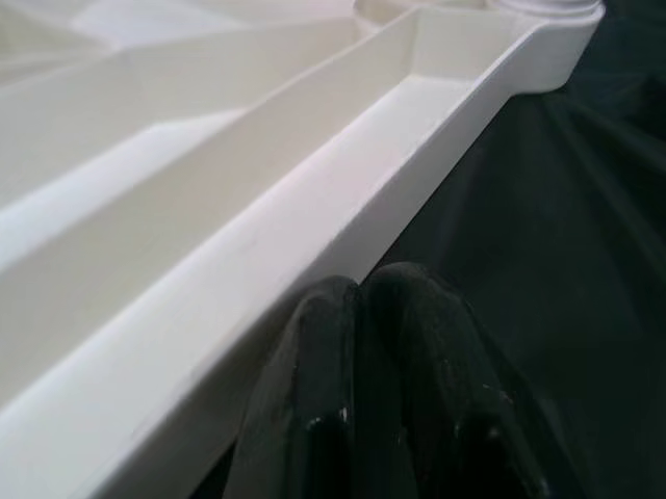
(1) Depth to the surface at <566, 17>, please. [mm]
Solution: 184
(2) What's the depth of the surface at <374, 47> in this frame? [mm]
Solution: 169
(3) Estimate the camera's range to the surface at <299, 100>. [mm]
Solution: 140
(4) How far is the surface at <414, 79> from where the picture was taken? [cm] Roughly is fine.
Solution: 21
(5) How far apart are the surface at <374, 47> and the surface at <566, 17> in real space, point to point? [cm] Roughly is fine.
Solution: 9
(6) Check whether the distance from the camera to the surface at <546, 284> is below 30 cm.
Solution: Yes
